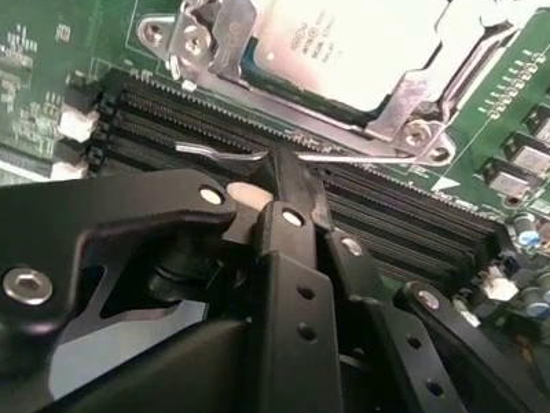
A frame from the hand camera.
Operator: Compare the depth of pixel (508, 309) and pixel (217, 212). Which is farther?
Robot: pixel (508, 309)
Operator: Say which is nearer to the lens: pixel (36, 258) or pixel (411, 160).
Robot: pixel (36, 258)
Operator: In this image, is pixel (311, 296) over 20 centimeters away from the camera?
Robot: no
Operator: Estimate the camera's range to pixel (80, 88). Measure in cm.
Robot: 15.3 centimeters
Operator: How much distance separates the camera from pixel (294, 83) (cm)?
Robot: 15.5 centimeters
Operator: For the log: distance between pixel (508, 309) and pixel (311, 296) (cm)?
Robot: 15.7 centimeters
